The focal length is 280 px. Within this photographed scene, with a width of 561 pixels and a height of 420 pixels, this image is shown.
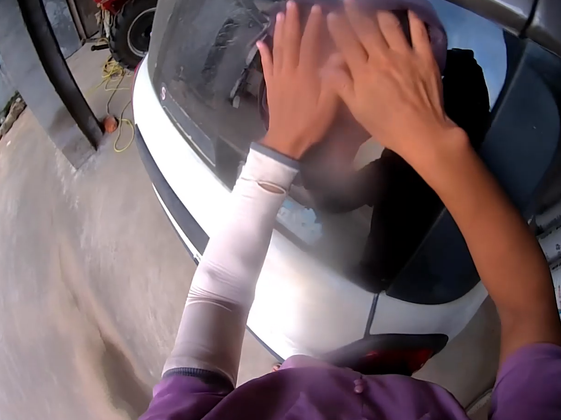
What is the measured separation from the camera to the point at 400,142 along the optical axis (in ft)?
0.73

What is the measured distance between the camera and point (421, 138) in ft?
0.69

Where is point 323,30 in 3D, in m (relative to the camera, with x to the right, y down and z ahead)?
(0.036, -0.182, 0.240)

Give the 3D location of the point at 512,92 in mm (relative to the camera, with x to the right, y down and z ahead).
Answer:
(214, -117, 181)

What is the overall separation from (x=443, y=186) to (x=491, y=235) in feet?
0.21

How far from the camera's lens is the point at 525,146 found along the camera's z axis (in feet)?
0.64

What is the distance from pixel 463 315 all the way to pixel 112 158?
2.40 m

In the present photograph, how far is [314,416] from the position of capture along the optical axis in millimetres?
194

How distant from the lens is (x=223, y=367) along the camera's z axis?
0.25m

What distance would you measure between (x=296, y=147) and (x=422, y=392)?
30.4 centimetres

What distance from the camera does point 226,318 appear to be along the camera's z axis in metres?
0.31

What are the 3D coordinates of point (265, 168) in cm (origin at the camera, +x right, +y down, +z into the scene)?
(-1.6, -4.4, 30.1)

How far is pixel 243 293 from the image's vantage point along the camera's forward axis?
32.7 centimetres

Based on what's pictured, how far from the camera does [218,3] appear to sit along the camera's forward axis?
1.135 feet

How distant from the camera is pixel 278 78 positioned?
0.946ft
